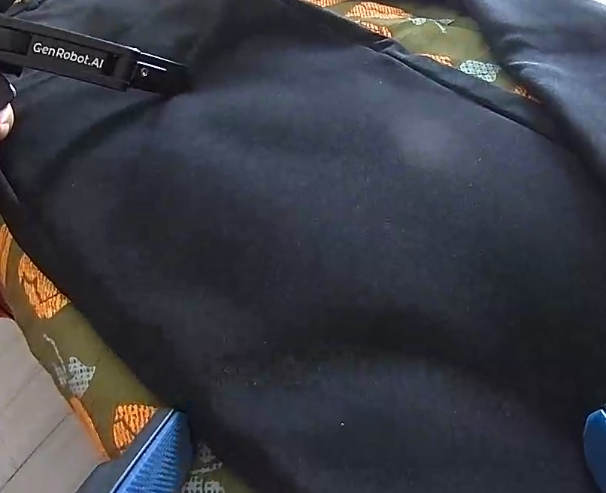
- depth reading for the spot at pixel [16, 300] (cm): 16
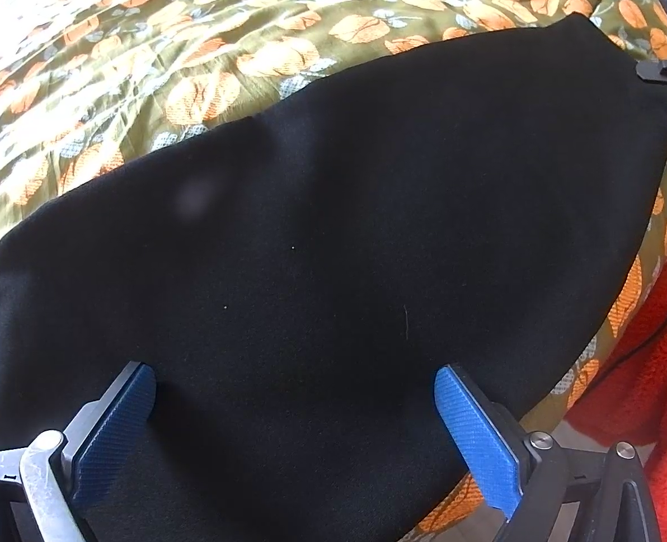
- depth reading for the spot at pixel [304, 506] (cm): 9
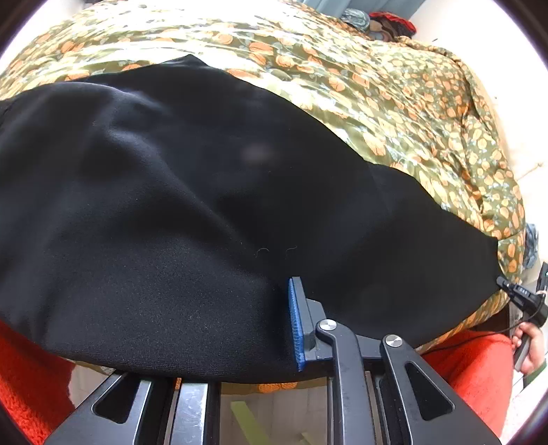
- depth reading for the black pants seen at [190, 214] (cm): 10
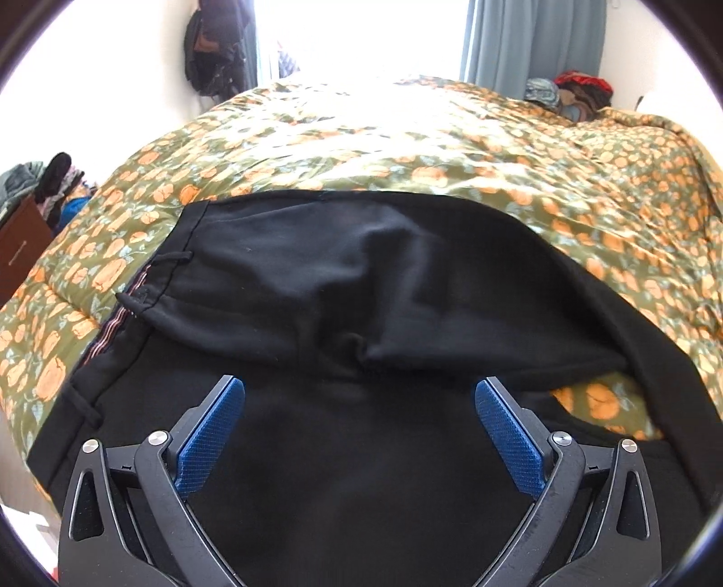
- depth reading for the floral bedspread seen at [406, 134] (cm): 45
